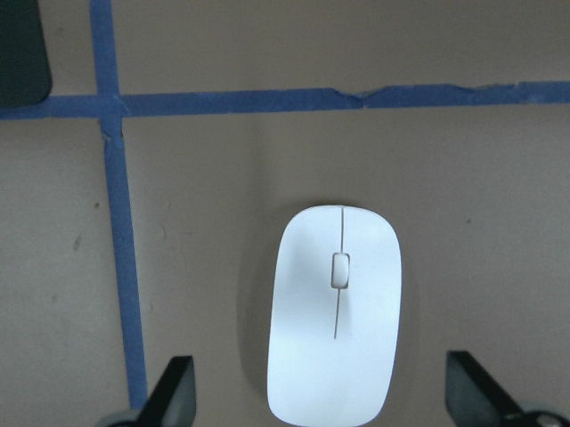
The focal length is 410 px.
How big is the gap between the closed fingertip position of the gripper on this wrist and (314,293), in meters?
0.033

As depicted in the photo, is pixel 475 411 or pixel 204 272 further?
pixel 204 272

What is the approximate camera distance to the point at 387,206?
19.9 centimetres

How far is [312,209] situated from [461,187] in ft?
0.241

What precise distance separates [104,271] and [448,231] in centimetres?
16.9

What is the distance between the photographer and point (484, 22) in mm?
184

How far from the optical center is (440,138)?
0.193 m

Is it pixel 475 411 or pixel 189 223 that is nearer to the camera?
pixel 475 411

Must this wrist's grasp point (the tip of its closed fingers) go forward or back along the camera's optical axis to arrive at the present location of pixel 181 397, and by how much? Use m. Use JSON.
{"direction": "back", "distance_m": 0.032}

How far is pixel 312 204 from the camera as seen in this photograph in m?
0.199

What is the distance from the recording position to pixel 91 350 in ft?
0.695

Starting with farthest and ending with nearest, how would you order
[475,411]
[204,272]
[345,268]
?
[204,272] > [345,268] > [475,411]

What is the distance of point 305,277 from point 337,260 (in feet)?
0.053

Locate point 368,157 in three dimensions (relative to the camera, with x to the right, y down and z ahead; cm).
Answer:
(3.8, -2.7, 19.5)

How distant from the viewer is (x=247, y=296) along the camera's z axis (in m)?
0.207

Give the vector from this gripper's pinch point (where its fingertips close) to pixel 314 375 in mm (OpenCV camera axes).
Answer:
(1, 19, 34)

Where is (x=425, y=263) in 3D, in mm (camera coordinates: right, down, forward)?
(68, 25, 204)

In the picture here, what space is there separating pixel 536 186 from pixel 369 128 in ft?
0.281

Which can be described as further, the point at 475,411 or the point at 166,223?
the point at 166,223

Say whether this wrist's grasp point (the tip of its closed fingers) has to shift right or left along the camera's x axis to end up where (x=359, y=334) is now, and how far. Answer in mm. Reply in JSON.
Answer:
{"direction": "right", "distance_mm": 21}

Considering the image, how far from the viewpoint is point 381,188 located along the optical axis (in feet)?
0.647

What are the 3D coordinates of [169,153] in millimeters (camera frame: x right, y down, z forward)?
(-55, -28, 194)

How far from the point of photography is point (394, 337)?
0.623 feet

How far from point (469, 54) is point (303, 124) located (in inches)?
3.20

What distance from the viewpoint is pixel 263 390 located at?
0.217 m

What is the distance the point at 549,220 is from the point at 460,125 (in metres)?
0.065

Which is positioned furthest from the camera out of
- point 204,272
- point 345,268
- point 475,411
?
point 204,272
